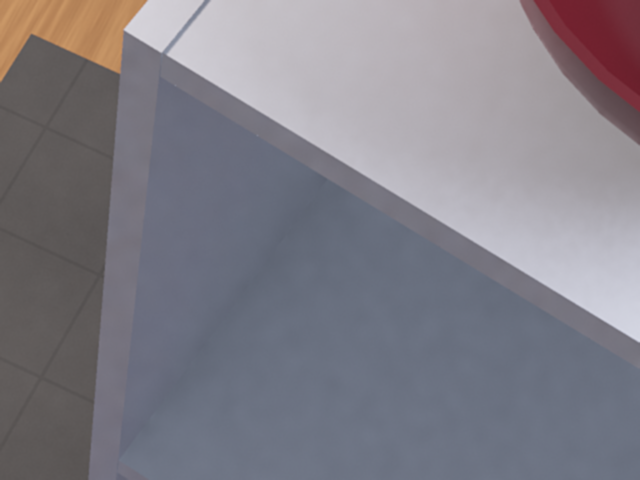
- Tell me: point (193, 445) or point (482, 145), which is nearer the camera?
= point (482, 145)
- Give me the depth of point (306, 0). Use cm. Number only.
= 53.6
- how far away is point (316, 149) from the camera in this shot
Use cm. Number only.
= 51.9
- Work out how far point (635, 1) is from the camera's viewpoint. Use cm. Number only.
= 54.1
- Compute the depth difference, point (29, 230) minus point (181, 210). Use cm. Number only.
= 43.4
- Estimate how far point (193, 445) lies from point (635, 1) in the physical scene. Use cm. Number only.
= 26.5
